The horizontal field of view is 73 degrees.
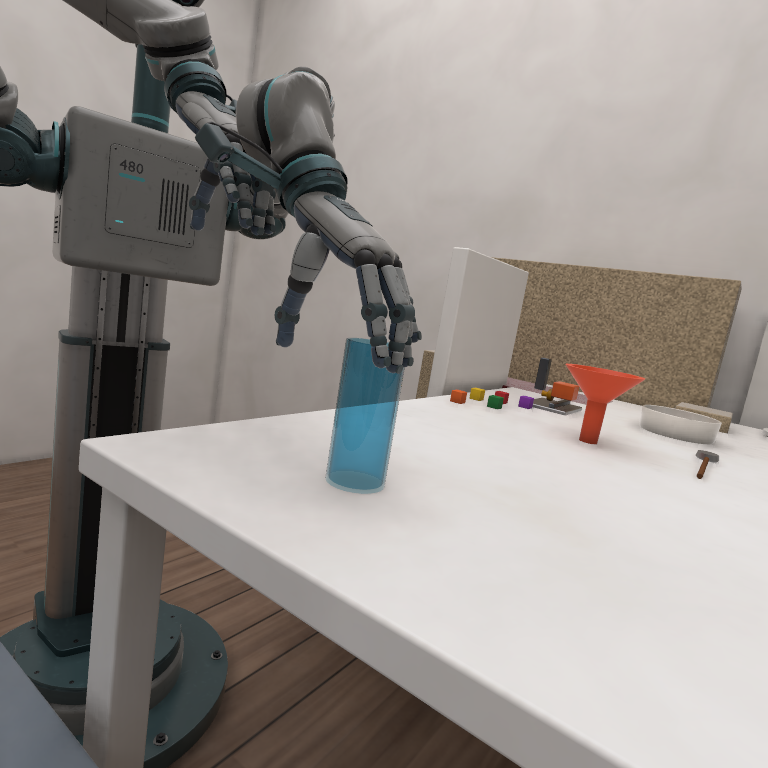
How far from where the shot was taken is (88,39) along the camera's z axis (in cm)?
209.4

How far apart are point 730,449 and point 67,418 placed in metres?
1.336

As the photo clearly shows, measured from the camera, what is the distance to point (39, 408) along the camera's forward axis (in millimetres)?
2256

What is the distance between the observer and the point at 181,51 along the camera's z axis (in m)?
0.573

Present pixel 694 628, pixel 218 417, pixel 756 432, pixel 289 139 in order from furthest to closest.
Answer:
pixel 218 417 → pixel 756 432 → pixel 289 139 → pixel 694 628

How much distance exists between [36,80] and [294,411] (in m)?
1.713

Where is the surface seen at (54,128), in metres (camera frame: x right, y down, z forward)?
(-0.536, -0.416, 0.838)

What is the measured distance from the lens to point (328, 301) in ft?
8.151

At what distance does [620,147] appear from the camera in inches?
67.67

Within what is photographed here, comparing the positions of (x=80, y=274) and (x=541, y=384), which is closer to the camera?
(x=80, y=274)

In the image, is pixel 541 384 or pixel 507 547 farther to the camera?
pixel 541 384

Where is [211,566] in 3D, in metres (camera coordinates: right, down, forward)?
(-0.565, 0.598, 1.686)

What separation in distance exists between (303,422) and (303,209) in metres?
0.336

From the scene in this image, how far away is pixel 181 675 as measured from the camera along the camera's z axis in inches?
45.57

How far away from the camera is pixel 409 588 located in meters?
0.339

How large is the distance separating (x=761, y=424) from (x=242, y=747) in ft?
5.134

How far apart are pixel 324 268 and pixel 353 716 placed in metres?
1.873

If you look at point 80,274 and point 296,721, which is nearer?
point 80,274

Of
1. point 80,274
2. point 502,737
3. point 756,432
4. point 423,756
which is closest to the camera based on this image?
point 502,737

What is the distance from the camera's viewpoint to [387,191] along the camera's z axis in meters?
2.262

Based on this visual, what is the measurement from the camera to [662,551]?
0.467 m

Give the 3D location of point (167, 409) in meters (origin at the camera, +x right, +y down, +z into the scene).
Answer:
(-1.164, 0.137, 2.767)

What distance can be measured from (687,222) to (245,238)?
2.103 m
